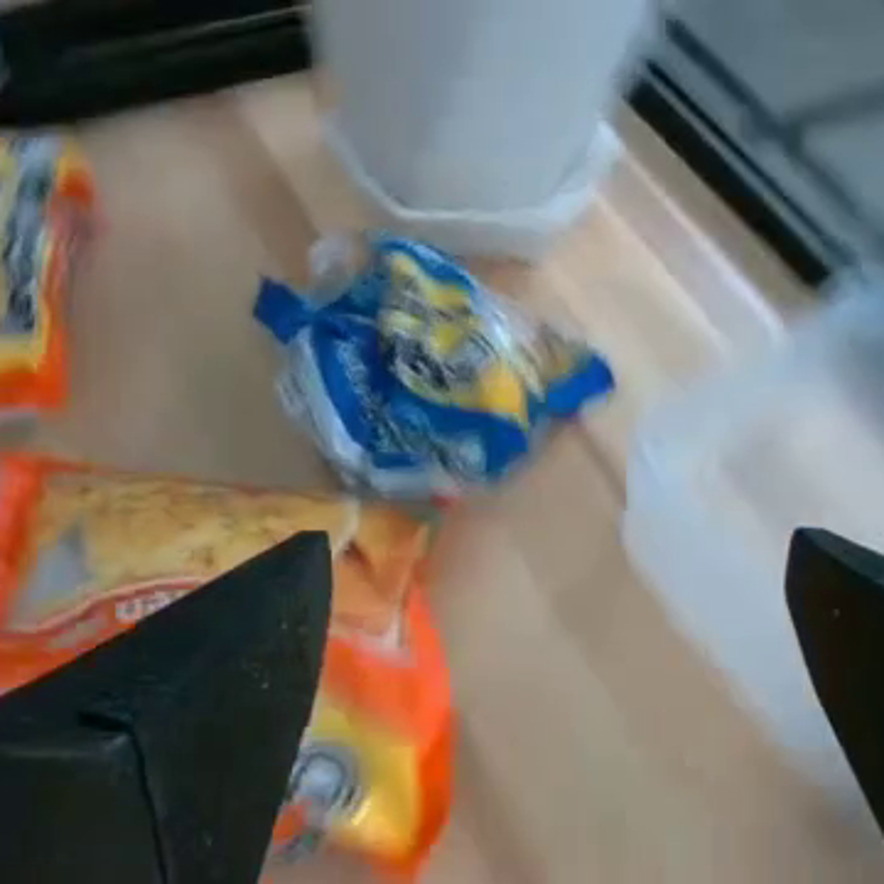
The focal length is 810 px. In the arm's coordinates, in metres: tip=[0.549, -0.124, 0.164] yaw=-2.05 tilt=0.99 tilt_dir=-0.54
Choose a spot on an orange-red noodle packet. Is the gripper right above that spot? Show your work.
Orange-red noodle packet: pixel (106, 541)
Spot straight below the gripper: (491, 813)
Offset right in the picture: about -0.115 m
Offset up in the picture: about 0.062 m
Picture right, in the arm's axes = (cos(yaw), sin(yaw)) = (cos(-2.05), sin(-2.05)) = (-0.461, -0.887)
Picture up, in the arm's axes = (-sin(yaw), cos(yaw)) = (0.887, -0.461)
Move = offset right * picture right + offset up * picture up = -0.115 * (-0.461, -0.887) + 0.062 * (0.887, -0.461) = (0.108, 0.073) m
New position = tip + move = (0.549, -0.124) + (0.108, 0.073) = (0.657, -0.051) m
Length of the move = sqrt(0.108^2 + 0.073^2) = 0.130 m
Lined up (within 0.02 m)? 0.130 >= 0.02, so no
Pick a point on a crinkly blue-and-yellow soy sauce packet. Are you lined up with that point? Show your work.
Crinkly blue-and-yellow soy sauce packet: pixel (428, 381)
Spot straight below the gripper: (491, 813)
Offset right in the picture: about -0.025 m
Offset up in the picture: about 0.110 m
Picture right, in the arm's axes = (cos(yaw), sin(yaw)) = (cos(-2.05), sin(-2.05)) = (-0.461, -0.887)
Picture up, in the arm's axes = (-sin(yaw), cos(yaw)) = (0.887, -0.461)
Move = offset right * picture right + offset up * picture up = -0.025 * (-0.461, -0.887) + 0.110 * (0.887, -0.461) = (0.109, -0.029) m
New position = tip + move = (0.549, -0.124) + (0.109, -0.029) = (0.658, -0.153) m
Length of the move = sqrt(0.109^2 + (-0.029)^2) = 0.113 m
Lined up (within 0.02 m)? 0.113 >= 0.02, so no
